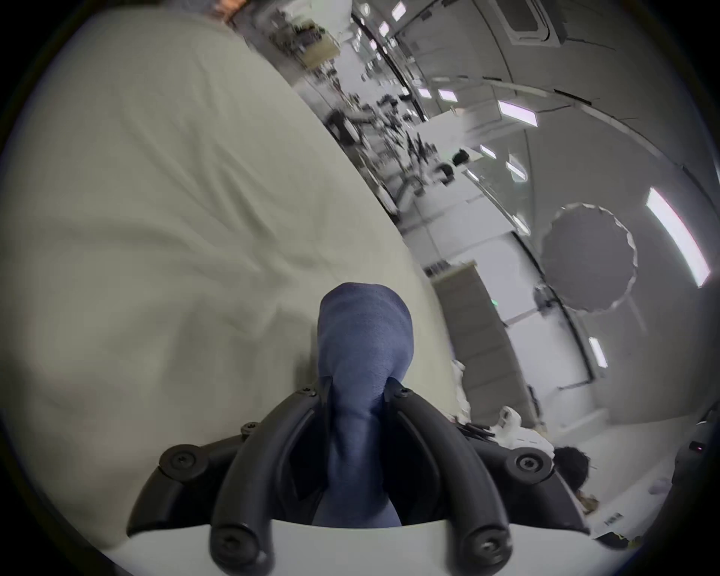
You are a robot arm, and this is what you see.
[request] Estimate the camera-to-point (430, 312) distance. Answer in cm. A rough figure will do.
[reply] 95cm.
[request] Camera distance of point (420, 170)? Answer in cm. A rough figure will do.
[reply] 218cm.
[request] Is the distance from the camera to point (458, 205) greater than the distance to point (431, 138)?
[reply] No.
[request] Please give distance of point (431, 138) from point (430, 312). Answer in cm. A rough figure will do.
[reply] 594cm.
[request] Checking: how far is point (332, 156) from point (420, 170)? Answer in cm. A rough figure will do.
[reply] 200cm.
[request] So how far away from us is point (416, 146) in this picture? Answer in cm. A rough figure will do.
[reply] 202cm.
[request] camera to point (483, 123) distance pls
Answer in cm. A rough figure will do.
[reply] 416cm.
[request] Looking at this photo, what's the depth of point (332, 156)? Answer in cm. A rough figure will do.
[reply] 61cm.
